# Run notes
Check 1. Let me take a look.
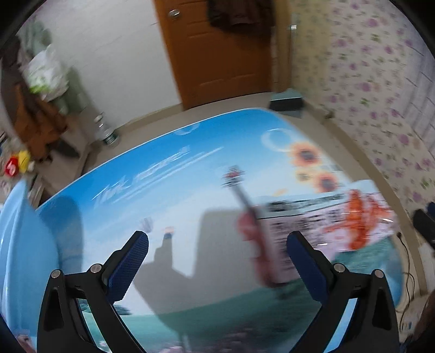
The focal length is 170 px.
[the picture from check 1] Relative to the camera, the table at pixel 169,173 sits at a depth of 0.197 m.
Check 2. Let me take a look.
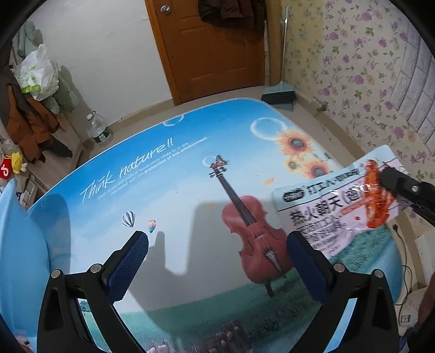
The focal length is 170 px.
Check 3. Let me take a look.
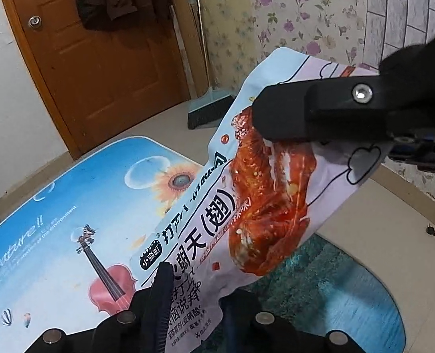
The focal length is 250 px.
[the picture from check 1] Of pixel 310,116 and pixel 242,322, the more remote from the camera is pixel 310,116.
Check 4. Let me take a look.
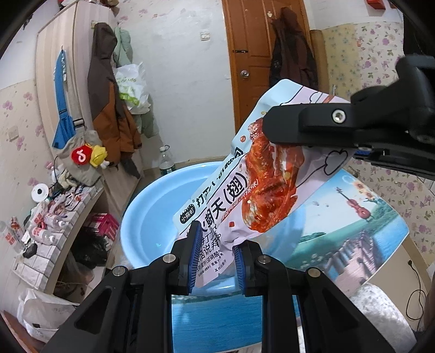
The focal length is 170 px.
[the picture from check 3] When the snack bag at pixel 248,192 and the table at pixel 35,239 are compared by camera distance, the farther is the table.
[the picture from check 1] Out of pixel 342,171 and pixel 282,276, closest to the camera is pixel 282,276.
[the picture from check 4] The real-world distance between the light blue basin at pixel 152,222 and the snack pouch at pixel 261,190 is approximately 0.228 m.
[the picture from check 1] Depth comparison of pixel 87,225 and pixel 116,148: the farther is pixel 116,148.
